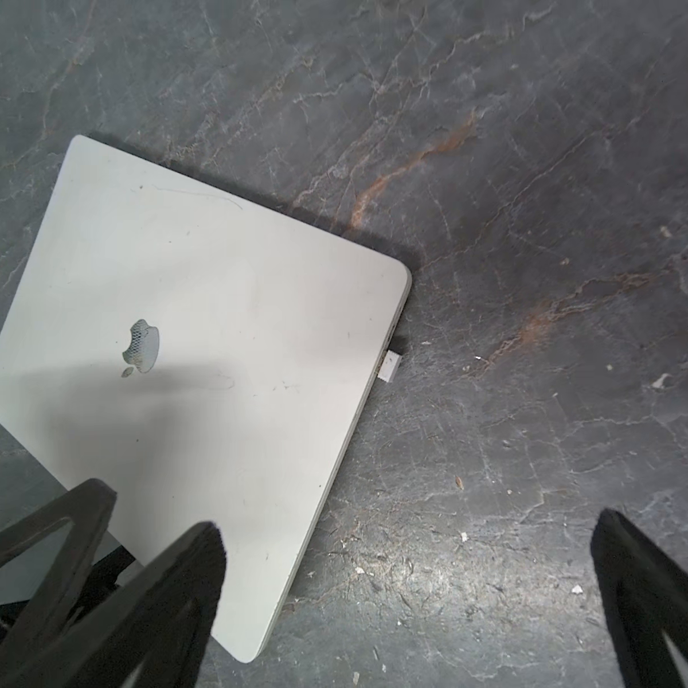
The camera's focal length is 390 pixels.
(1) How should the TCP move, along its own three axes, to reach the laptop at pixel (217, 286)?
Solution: Left by 12.2 centimetres; up by 0.2 centimetres; forward by 17.3 centimetres
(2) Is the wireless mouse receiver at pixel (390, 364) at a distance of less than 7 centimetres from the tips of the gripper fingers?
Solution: No
